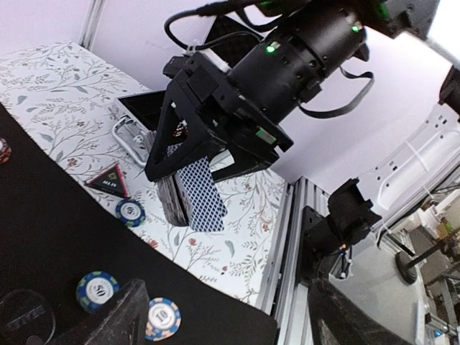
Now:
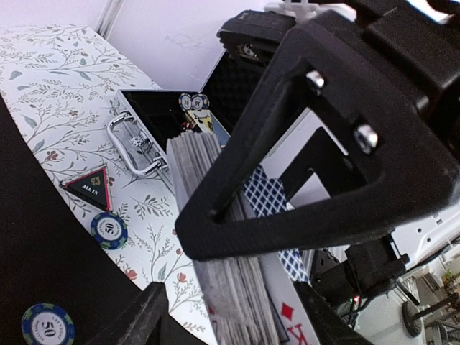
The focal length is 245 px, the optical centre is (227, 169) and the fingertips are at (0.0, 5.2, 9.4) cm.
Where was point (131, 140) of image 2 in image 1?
[134, 139]
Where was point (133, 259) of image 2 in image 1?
[153, 232]
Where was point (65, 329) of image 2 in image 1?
[112, 288]
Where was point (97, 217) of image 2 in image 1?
[119, 204]
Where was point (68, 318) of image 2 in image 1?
[113, 279]
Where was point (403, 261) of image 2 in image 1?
[367, 206]
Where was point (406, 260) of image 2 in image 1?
[370, 205]
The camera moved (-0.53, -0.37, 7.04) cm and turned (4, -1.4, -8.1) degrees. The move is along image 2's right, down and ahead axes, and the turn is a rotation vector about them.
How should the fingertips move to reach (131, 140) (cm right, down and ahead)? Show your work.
In image 1: (134, 139)
Lens distortion: small
Without the rotation = (134, 139) rotated by (-4, 1.4, 8.1) degrees = (145, 144)
Disparity in x = 145 - 131 = 14 px
Pixels from centre = 145 - 227 = -82 px
Depth = (focal length · move right - pixels from centre · move ahead) / disparity = (245 · (-0.53) - (-82) · 7.04) / 14 = (-129.85 - (-577.28)) / 14 = 447.43 / 14 = 32.0 cm
Right of the camera ≈ -13.4 cm
Down from the camera ≈ -4.0 cm
Offset = (right, down, depth) - fingertips = (-13.4, -4.0, 32.0) - (0.0, 5.2, 9.4) = (-13.4, -9.2, 22.6) cm
Is that point where the fingertips would close? no
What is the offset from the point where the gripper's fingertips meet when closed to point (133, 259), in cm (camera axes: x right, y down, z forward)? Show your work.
In image 1: (153, 232)
Lens distortion: too large to triangulate
Estimated depth ≈ 22.5 cm
Right of the camera ≈ -9.6 cm
Down from the camera ≈ 9.1 cm
Offset = (right, down, depth) - fingertips = (-9.6, 9.1, 22.5) - (0.0, 5.2, 9.4) = (-9.6, 3.9, 13.1) cm
Is that point where the fingertips would close? no
